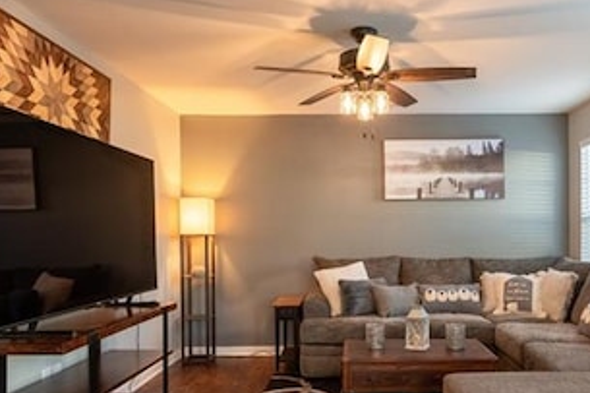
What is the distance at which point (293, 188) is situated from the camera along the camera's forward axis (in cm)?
508

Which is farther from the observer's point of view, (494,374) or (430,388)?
(430,388)

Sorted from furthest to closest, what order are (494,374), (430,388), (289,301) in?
1. (289,301)
2. (430,388)
3. (494,374)

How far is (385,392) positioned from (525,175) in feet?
10.2

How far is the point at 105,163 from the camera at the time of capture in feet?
9.73

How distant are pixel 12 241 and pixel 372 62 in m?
1.87

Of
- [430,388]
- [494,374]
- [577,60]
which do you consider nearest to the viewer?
[494,374]

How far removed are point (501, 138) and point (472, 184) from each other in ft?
1.83

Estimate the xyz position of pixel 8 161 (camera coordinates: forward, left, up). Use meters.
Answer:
(2.24, 1.15, 0.13)

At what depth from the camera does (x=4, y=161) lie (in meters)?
2.22

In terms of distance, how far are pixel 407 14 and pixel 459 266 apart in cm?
270

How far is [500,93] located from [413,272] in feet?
5.87

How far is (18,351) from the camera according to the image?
2165mm

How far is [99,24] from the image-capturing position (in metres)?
3.07

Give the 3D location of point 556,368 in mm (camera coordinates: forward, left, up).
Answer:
(2572, -1472, -967)

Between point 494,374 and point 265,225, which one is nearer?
point 494,374

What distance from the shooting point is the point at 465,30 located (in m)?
2.90

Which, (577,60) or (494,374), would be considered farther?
(577,60)

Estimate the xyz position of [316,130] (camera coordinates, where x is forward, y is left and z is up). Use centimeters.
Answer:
(508, -25, 64)

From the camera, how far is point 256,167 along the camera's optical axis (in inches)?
202

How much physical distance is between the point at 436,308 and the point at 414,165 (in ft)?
4.87

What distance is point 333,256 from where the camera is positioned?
5015 millimetres

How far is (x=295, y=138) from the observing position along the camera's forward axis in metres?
5.10
